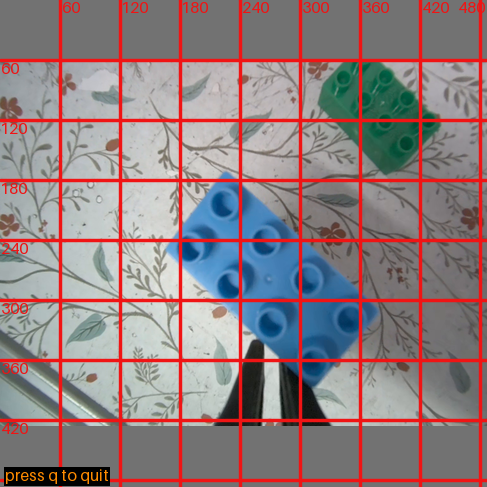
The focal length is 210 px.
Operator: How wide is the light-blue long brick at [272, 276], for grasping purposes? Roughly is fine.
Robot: 3 cm
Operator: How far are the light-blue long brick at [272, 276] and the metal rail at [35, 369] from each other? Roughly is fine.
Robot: 21 cm
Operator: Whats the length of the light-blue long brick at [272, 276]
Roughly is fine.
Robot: 6 cm
